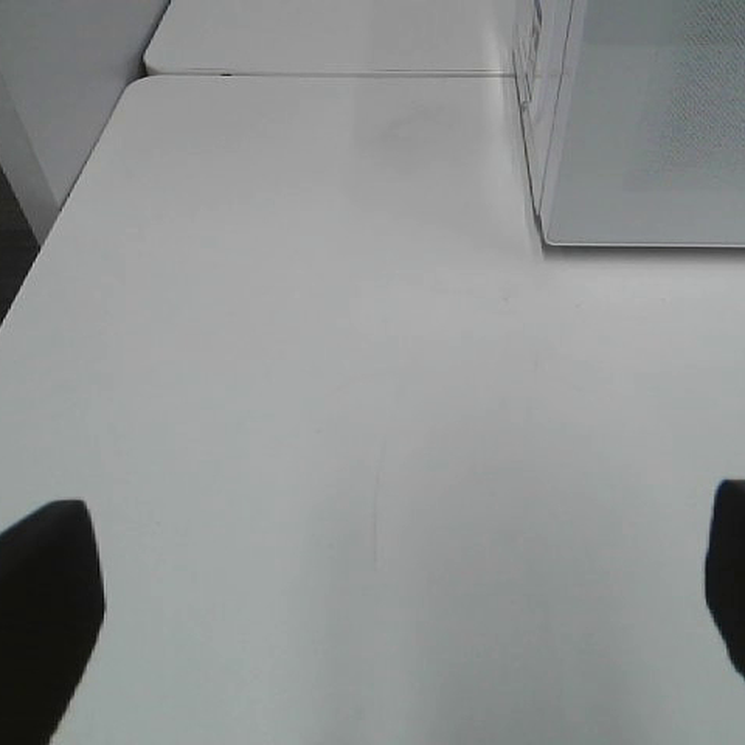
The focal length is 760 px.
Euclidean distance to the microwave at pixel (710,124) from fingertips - 41.2 centimeters.
